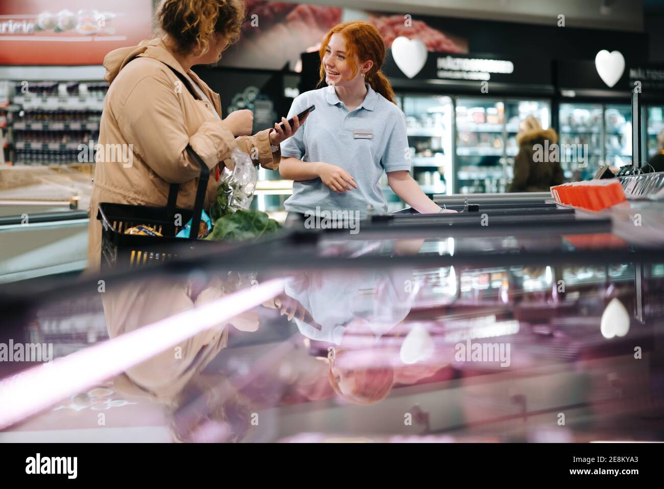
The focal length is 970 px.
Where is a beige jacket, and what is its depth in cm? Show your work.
Location: (159, 136)
Edge pixels: (97, 270), (179, 64)
Size in the image = √((179 − 97)² + (270 − 64)²) = 222 px
Physical size ≈ 71.3 cm
Depth = focal length × physical size ÷ size in the image = 970 × 71.3 ÷ 222 = 311.5 cm
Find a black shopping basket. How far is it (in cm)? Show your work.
Location: (152, 218)
Edge pixels: (102, 254), (205, 196)
Size in the image = √((205 − 102)² + (254 − 196)²) = 118 px
Physical size ≈ 37.2 cm
Depth = focal length × physical size ÷ size in the image = 970 × 37.2 ÷ 118 = 305.8 cm
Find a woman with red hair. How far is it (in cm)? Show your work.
Location: (351, 132)
Edge pixels: (349, 210), (352, 22)
Size in the image = √((352 − 349)² + (210 − 22)²) = 188 px
Physical size ≈ 70.1 cm
Depth = focal length × physical size ÷ size in the image = 970 × 70.1 ÷ 188 = 361.7 cm
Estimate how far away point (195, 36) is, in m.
3.225
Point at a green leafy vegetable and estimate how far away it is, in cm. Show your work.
Location: (242, 226)
Edge pixels: (205, 238), (276, 221)
Size in the image = √((276 − 205)² + (238 − 221)²) = 73 px
Physical size ≈ 23.4 cm
Depth = focal length × physical size ÷ size in the image = 970 × 23.4 ÷ 73 = 310.9 cm
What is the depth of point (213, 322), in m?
2.109
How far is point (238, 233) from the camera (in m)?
3.076
